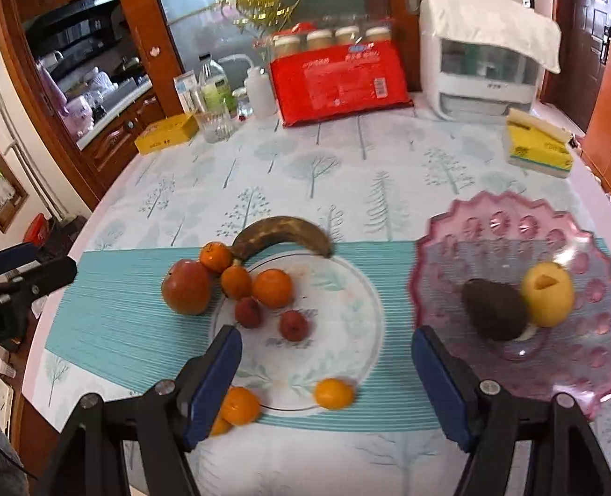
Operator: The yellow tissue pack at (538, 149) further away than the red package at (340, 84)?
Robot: no
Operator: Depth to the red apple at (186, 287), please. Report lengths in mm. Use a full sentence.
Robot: The red apple at (186, 287) appears at a camera distance of 310 mm.
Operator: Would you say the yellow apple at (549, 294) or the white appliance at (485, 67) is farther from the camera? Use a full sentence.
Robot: In this photo, of the yellow apple at (549, 294) and the white appliance at (485, 67), the more distant one is the white appliance.
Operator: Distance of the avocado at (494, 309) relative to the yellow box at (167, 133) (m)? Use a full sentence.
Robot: Between the yellow box at (167, 133) and the avocado at (494, 309), the distance is 0.773 m.
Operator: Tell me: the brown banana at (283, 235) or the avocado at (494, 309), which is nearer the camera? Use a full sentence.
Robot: Between the avocado at (494, 309) and the brown banana at (283, 235), the nearer to the camera turns out to be the avocado.
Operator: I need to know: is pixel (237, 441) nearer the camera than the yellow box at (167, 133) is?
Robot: yes
